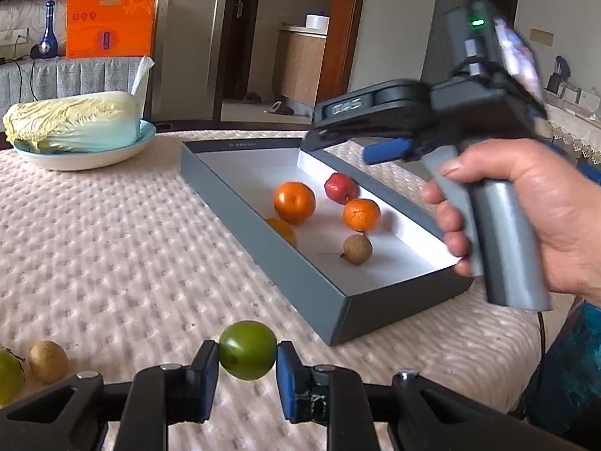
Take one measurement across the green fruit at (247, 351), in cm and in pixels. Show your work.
True span ≈ 2.4 cm
Opposite edges: (247, 320), (247, 380)
Span in the image = 380 - 320 = 60 px
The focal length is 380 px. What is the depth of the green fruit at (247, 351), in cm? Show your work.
Distance = focal length * true span / span in the image = 380 * 2.4 / 60 = 15.2 cm
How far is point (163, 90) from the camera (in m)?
2.010
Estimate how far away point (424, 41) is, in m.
2.512
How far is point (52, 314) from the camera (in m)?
0.228
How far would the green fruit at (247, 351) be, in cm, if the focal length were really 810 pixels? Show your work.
Distance = focal length * true span / span in the image = 810 * 2.4 / 60 = 32.4 cm
